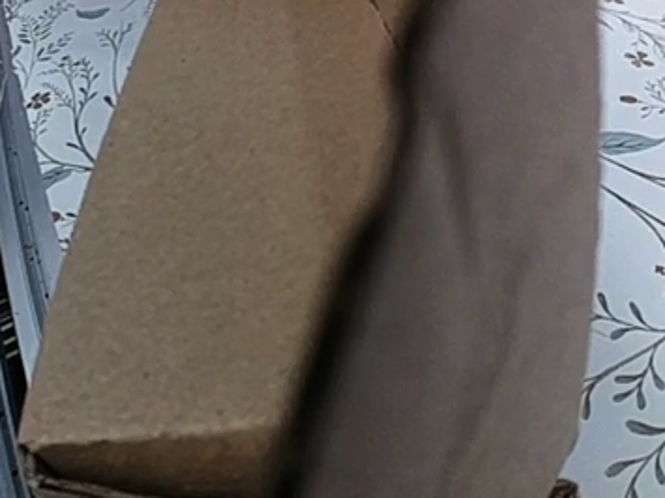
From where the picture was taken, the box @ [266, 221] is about 7.0 centimetres away.
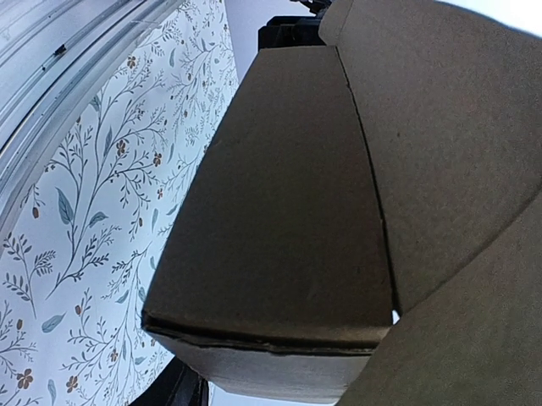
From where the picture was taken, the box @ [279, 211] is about 6.6 centimetres away.
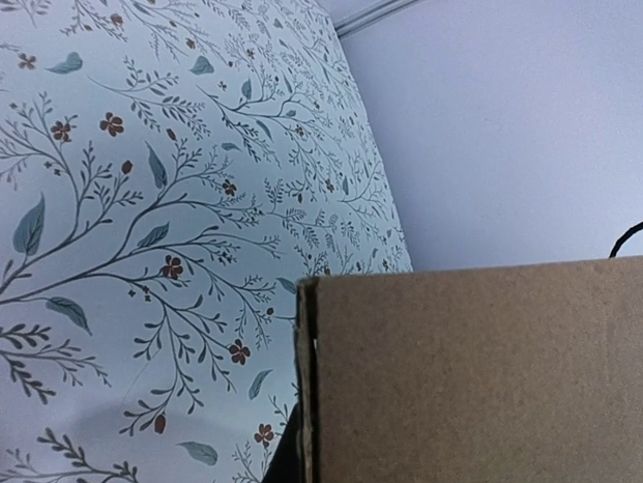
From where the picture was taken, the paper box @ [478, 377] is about 5.0 centimetres away.
